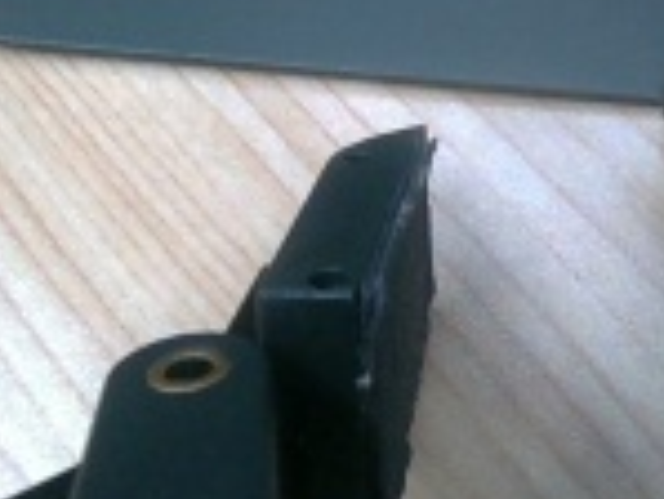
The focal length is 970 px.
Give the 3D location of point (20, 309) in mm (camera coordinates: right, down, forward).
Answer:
(-35, 7, 121)

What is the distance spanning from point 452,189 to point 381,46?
2.3 cm

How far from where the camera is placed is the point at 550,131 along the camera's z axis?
119 mm

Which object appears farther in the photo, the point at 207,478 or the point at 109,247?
the point at 109,247

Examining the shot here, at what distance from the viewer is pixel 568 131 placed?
119 millimetres

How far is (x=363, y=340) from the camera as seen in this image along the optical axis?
0.07m

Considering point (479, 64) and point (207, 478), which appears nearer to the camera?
point (207, 478)

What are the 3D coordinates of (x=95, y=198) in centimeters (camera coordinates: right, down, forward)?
(-2.8, -0.7, 12.6)

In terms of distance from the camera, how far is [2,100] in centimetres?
13.5

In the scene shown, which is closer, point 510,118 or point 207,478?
point 207,478

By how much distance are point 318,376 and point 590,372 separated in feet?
0.15

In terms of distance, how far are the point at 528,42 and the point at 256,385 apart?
74 millimetres

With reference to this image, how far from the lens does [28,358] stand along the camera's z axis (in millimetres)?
118

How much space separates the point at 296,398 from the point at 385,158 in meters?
0.03

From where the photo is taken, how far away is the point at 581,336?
0.11 m

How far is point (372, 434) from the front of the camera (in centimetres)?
7.2

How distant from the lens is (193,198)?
0.12 metres

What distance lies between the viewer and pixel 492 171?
11.8cm

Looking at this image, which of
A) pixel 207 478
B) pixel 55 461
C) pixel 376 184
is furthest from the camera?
pixel 55 461

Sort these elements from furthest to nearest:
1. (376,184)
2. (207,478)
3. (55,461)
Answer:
(55,461)
(376,184)
(207,478)

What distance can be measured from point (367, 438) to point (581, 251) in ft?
0.16

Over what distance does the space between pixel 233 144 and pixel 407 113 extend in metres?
0.02

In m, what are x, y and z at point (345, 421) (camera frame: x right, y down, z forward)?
(0.001, 0.012, 0.072)
